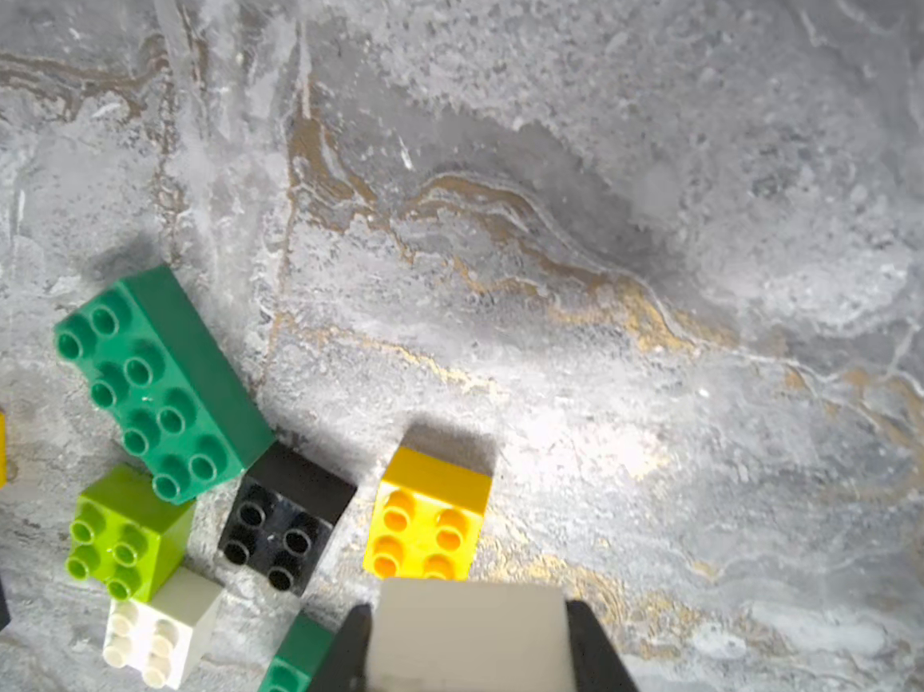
(1) From the camera's view, to reach the shorter green brick at pixel 307,641, which way must the dark green long brick at pixel 137,342 travel horizontally?
Solution: right
(2) Would the dark green long brick at pixel 137,342 be too wide to fit between fingers spread 1 inch apart? Answer yes or no.
Solution: yes
(3) Looking from the dark green long brick at pixel 137,342 in the image, is the shorter green brick at pixel 307,641 up or down?
Solution: down
